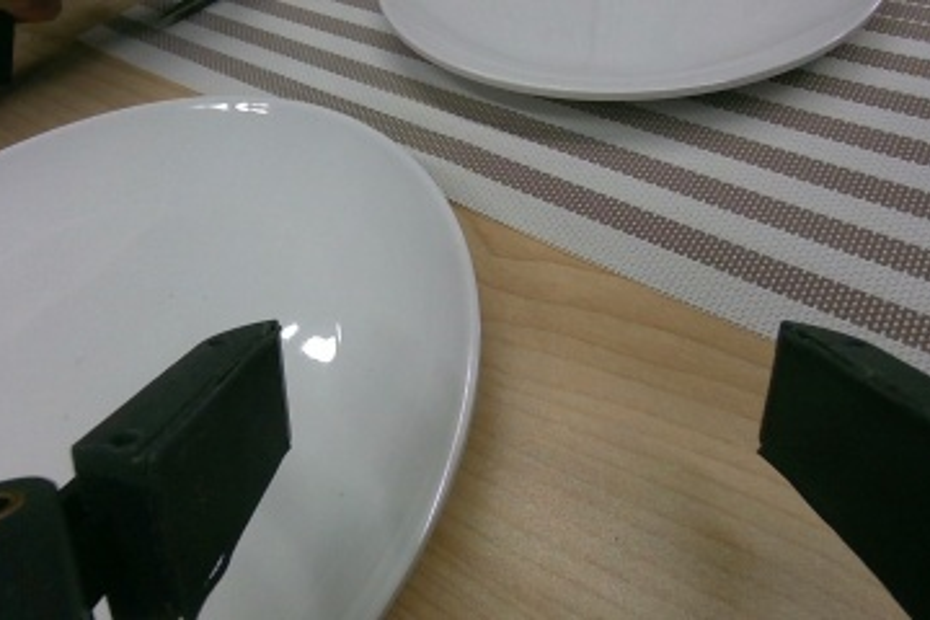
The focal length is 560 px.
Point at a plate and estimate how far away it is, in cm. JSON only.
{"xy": [556, 47], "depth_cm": 21.7}
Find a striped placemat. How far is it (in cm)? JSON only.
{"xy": [807, 197], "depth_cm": 16.7}
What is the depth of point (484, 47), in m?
0.217
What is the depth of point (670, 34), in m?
0.214
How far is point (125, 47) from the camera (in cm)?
26.9
